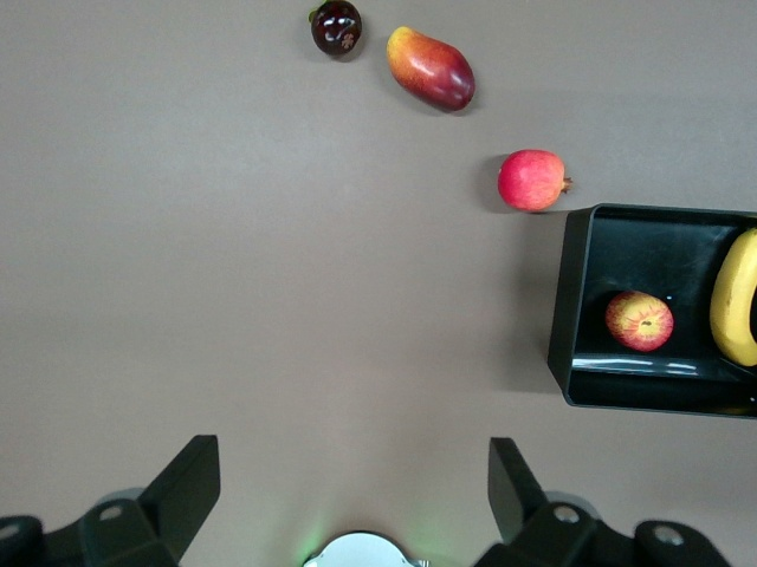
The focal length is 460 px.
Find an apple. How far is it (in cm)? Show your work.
Pixel: (641, 320)
Edges: (629, 348), (649, 295)
Span in pixels = √((649 − 629)² + (348 − 295)²) = 57 px
Physical span ≈ 7.0 cm
Depth = focal length × physical span ÷ span in pixels = 460 × 7.0 ÷ 57 = 56.5 cm
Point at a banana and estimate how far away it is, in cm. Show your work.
Pixel: (735, 295)
Edges: (732, 243), (732, 360)
Span in pixels = 360 − 243 = 117 px
Physical span ≈ 15.3 cm
Depth = focal length × physical span ÷ span in pixels = 460 × 15.3 ÷ 117 = 60.2 cm
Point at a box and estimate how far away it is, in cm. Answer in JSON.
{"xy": [569, 307], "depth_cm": 55.8}
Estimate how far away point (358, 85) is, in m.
0.589
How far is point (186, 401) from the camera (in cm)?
68.5
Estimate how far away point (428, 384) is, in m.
0.662
